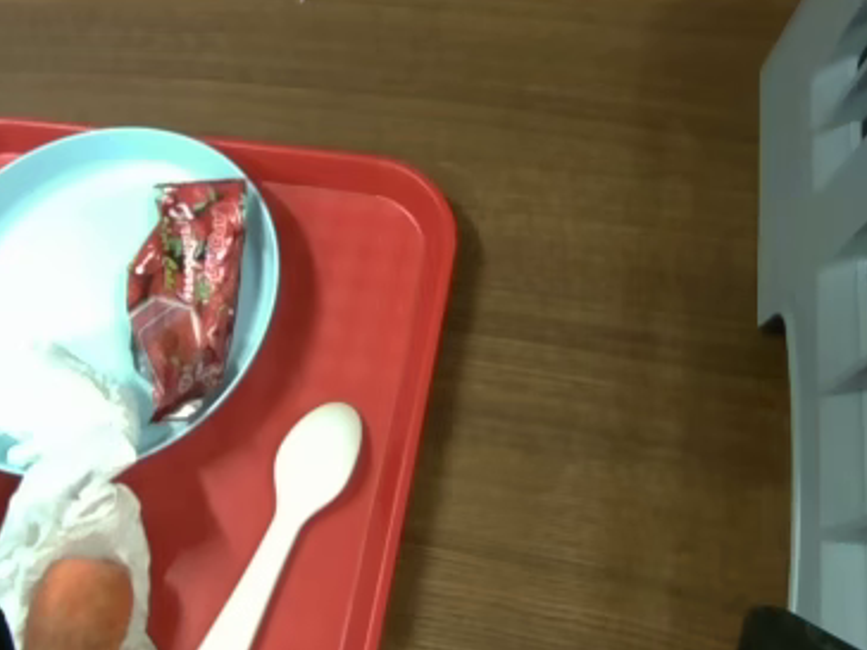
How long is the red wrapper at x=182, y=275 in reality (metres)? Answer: About 0.112 metres.
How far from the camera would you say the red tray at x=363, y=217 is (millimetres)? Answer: 383 millimetres from the camera.
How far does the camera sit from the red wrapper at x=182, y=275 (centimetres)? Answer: Around 36.1 centimetres.
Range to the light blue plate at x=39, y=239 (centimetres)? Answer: It's roughly 39.9 centimetres from the lens.
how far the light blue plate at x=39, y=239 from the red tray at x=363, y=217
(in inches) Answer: Looks like 6.6 inches.
